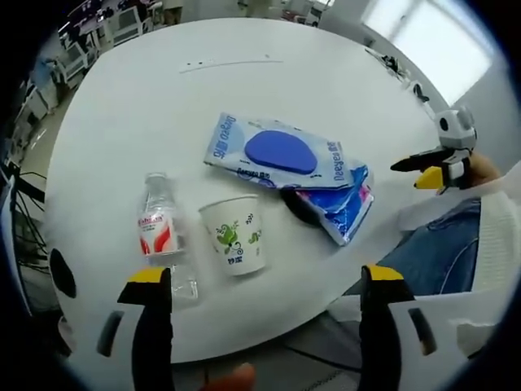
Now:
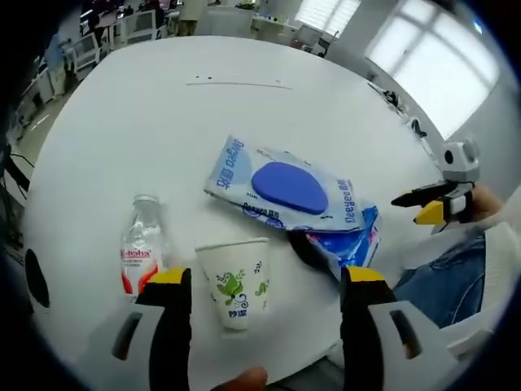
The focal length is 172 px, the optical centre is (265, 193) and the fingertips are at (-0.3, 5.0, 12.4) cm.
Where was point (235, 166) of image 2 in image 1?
[229, 139]
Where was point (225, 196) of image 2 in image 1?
[222, 164]
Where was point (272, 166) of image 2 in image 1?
[263, 134]
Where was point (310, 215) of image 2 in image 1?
[300, 175]
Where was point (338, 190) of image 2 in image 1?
[327, 151]
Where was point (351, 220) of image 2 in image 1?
[340, 178]
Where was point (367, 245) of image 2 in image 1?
[360, 203]
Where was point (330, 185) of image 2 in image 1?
[320, 147]
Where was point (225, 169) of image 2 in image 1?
[220, 142]
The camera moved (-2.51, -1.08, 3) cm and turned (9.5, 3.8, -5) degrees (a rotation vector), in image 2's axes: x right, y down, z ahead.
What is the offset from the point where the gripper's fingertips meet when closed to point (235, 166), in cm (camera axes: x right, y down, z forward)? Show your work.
In image 1: (229, 139)
Lens distortion: too large to triangulate
Estimated depth ≈ 21.1 cm
Right of the camera = (x - centre x) * depth / focal length = (235 - 265) * 21.1 / 172 = -3.7 cm
Down from the camera = (y - centre y) * depth / focal length = (166 - 193) * 21.1 / 172 = -3.3 cm
From the fingertips = (right, down, depth) - fingertips = (-3.7, -3.3, 21.1) - (-0.3, 5.0, 12.4) = (-3.4, -8.3, 8.7) cm
Is that point where the fingertips would close? no
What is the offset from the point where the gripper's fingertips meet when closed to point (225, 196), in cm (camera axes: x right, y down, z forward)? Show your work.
In image 1: (222, 164)
Lens distortion: too large to triangulate
Estimated depth ≈ 18.7 cm
Right of the camera = (x - centre x) * depth / focal length = (225 - 265) * 18.7 / 172 = -4.3 cm
Down from the camera = (y - centre y) * depth / focal length = (196 - 193) * 18.7 / 172 = 0.3 cm
From the fingertips = (right, down, depth) - fingertips = (-4.3, 0.3, 18.7) - (-0.3, 5.0, 12.4) = (-4.0, -4.7, 6.3) cm
Is that point where the fingertips would close? no
